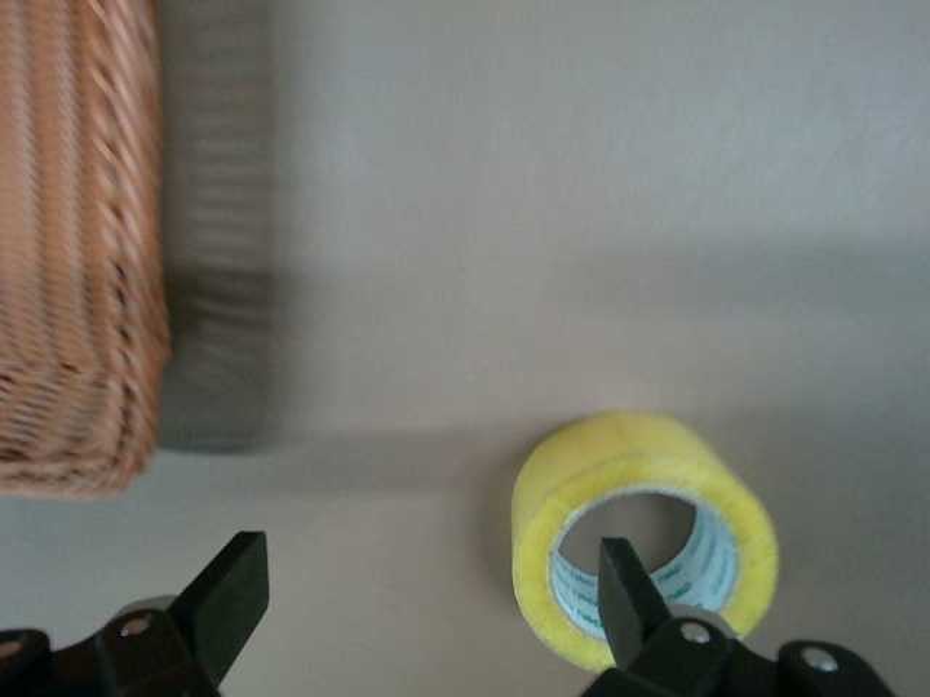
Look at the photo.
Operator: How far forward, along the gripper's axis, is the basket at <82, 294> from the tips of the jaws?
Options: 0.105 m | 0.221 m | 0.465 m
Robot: 0.105 m
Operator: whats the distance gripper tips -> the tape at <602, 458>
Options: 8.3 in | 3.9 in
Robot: 3.9 in
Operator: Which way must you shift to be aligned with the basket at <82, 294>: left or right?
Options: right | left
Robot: left
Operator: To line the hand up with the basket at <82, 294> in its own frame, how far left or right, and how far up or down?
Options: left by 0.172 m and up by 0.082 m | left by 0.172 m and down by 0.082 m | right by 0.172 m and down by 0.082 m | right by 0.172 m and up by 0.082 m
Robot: left by 0.172 m and up by 0.082 m
